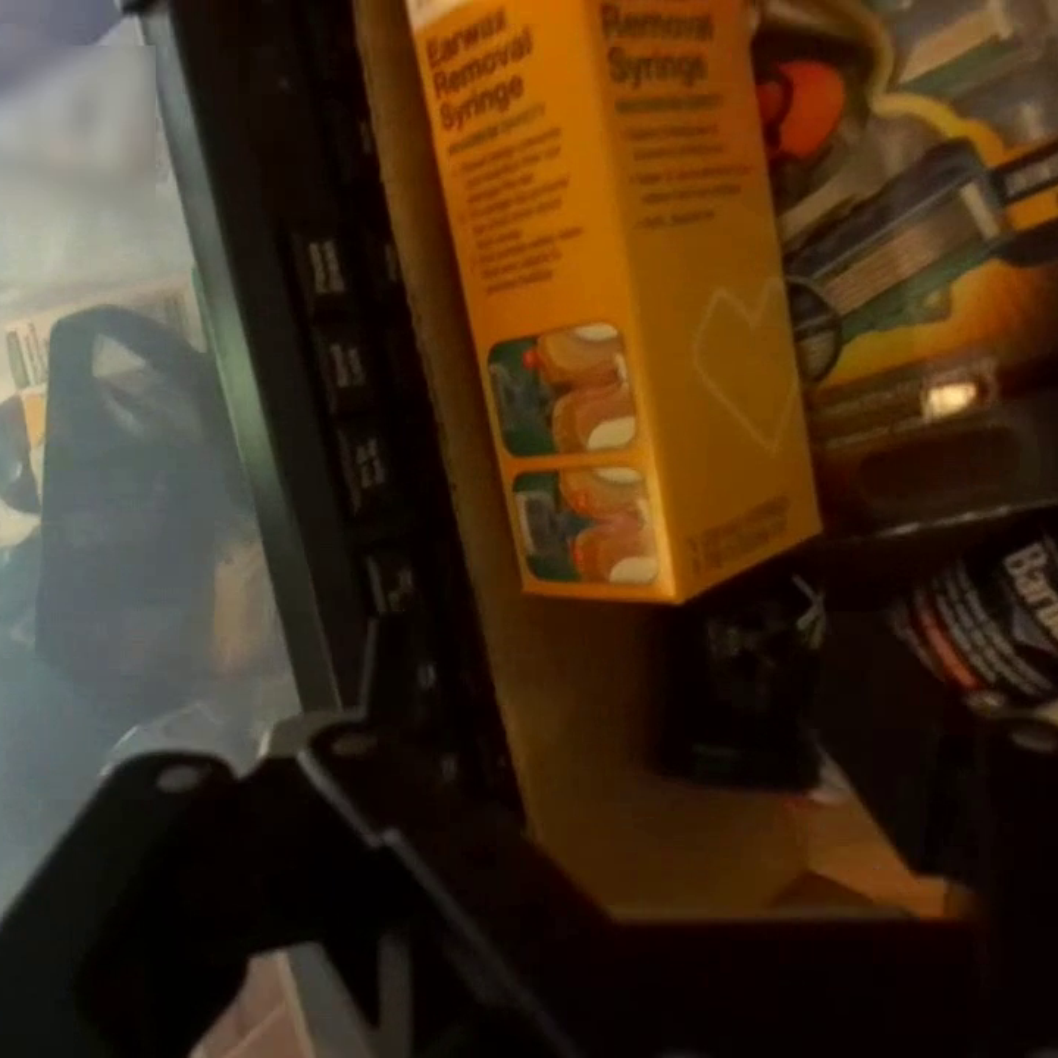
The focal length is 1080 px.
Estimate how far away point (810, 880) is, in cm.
26.2
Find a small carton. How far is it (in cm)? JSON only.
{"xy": [592, 105], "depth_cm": 18.1}
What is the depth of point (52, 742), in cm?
37.1
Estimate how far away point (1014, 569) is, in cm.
19.6
